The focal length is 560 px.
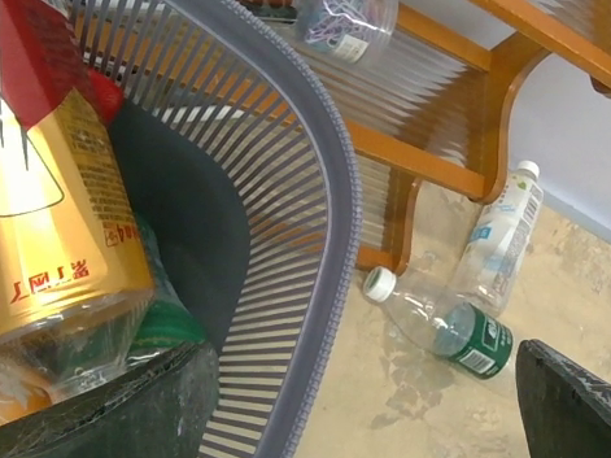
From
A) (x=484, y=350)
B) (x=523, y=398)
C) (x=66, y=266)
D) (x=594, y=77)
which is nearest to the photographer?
(x=523, y=398)

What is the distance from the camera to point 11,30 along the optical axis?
0.208 m

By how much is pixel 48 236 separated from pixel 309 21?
0.262 metres

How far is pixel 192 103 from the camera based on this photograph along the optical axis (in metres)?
0.291

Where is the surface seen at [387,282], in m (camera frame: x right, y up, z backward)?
(0.079, -0.051, -0.531)

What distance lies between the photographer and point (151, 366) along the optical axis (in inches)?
4.77

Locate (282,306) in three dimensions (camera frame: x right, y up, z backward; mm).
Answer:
(-10, -35, -255)

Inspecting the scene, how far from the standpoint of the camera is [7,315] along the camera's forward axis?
7.31 inches

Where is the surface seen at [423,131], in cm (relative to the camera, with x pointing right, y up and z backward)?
(11.4, 9.2, -52.8)

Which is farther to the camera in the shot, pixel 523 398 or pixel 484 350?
pixel 484 350

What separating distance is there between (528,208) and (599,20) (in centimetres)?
27.0

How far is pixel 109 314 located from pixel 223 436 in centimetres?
7.0

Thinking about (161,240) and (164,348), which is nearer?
(164,348)

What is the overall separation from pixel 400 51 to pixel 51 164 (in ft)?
1.165

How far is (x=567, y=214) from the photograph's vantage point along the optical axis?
73.0 centimetres

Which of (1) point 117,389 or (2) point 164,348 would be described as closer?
(1) point 117,389

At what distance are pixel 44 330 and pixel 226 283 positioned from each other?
0.149m

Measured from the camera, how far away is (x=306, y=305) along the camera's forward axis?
23.6cm

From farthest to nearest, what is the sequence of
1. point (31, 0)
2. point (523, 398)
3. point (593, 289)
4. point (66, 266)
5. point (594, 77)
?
1. point (593, 289)
2. point (594, 77)
3. point (31, 0)
4. point (66, 266)
5. point (523, 398)

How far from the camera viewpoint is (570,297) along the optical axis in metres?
0.694

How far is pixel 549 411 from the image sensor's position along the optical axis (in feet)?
0.358

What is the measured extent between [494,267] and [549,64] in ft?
0.693

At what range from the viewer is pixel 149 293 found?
0.220 meters
